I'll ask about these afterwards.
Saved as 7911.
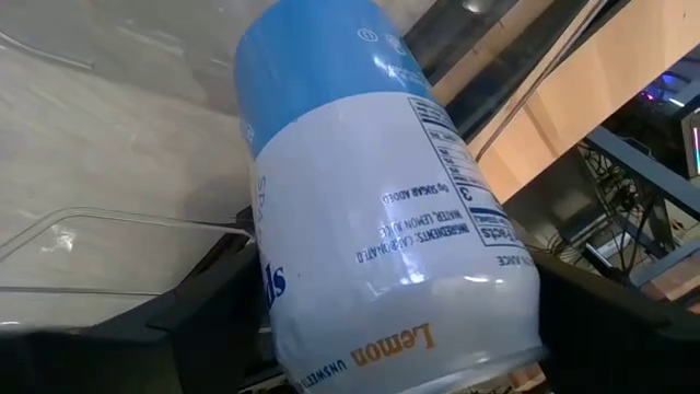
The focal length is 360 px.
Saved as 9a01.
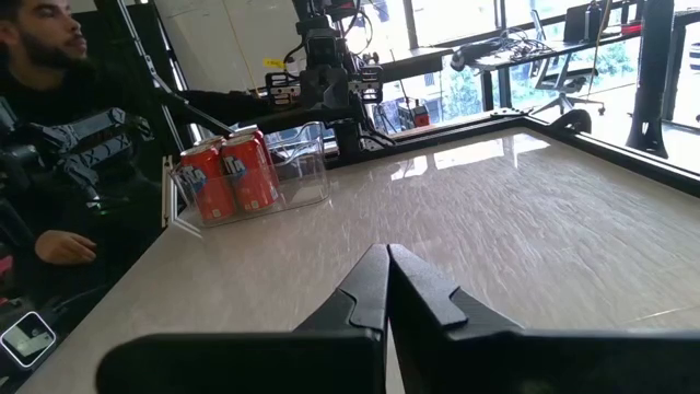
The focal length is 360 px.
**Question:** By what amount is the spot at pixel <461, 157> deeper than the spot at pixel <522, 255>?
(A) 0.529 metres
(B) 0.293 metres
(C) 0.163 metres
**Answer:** (B)

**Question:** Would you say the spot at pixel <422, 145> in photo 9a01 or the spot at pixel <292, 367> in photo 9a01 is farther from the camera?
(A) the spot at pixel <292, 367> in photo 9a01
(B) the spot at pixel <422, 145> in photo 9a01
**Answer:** (B)

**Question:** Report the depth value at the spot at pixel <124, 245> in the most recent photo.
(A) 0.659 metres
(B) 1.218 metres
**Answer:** (A)

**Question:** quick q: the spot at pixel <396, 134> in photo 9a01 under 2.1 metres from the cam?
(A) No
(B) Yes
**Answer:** (B)

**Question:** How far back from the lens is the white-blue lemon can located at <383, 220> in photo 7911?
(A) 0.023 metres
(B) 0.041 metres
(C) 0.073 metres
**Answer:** (C)

